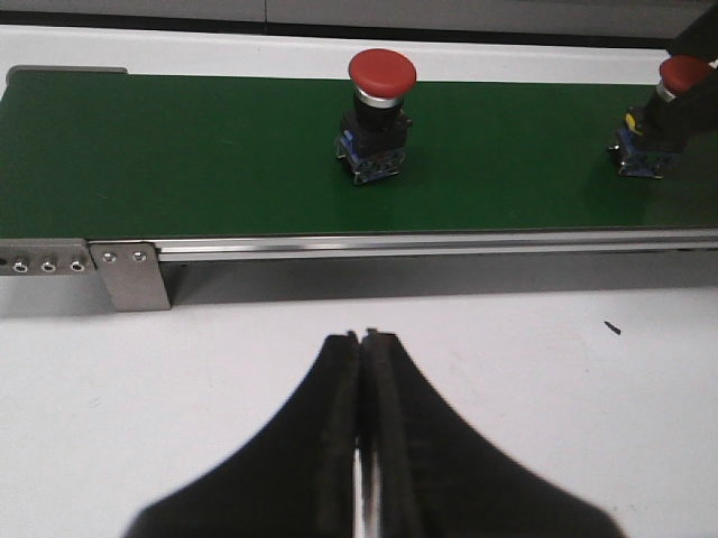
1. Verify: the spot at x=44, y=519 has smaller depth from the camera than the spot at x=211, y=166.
Yes
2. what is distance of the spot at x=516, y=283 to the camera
Somewhere near 40.3 centimetres.
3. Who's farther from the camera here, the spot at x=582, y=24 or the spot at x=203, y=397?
That's the spot at x=582, y=24.
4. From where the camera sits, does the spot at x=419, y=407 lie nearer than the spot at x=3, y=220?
Yes
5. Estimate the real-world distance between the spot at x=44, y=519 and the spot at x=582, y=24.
It's about 63.6 centimetres.
